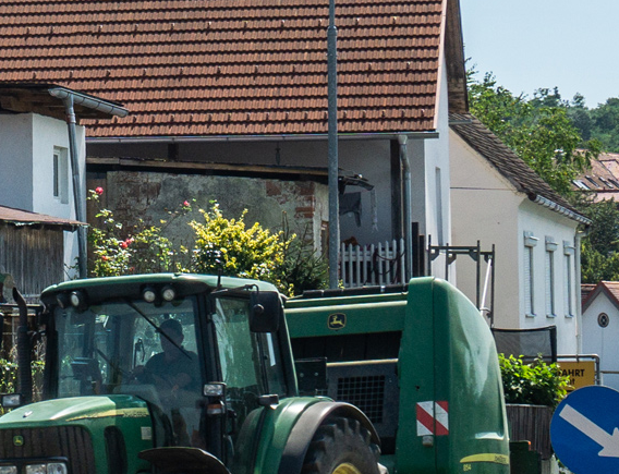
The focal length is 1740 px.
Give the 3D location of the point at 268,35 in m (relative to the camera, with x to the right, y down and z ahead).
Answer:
(-0.83, -4.08, 35.24)

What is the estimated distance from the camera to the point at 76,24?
36.2m

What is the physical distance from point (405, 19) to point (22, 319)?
936 inches

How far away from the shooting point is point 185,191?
31468mm

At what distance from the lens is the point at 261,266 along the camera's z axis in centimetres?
2804

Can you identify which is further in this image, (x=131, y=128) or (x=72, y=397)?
(x=131, y=128)

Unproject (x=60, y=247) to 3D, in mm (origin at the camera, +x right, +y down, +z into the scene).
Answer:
(-3925, 171, 27272)

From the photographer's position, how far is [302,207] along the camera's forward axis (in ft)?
102

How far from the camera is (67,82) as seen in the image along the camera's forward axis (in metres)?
34.6

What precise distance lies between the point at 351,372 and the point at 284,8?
21877 millimetres

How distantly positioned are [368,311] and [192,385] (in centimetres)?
350

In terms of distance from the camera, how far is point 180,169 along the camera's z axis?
103 feet

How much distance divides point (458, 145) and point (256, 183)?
11.4 metres

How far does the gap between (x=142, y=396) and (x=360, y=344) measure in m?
3.63

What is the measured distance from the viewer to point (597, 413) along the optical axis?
12.4 m

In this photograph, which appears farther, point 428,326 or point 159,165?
point 159,165

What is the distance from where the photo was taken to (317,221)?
3144 centimetres

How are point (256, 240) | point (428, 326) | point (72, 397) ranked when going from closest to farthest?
1. point (72, 397)
2. point (428, 326)
3. point (256, 240)

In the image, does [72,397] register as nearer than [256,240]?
Yes

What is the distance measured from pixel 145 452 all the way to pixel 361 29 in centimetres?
2486

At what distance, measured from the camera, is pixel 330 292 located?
15917 mm

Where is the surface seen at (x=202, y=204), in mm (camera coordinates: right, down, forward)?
(-1937, -591, 31356)

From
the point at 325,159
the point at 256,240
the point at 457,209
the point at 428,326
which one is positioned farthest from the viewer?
the point at 457,209
